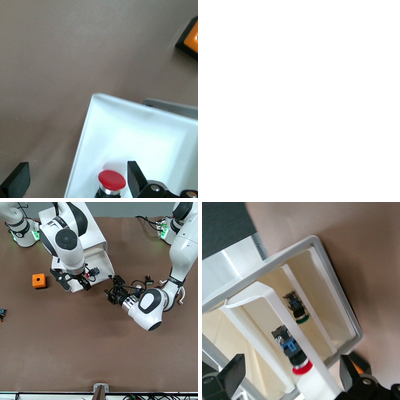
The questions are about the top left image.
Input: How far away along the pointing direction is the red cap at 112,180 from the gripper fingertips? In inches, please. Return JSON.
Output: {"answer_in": 2.2}
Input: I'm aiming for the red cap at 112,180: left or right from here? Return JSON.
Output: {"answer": "right"}
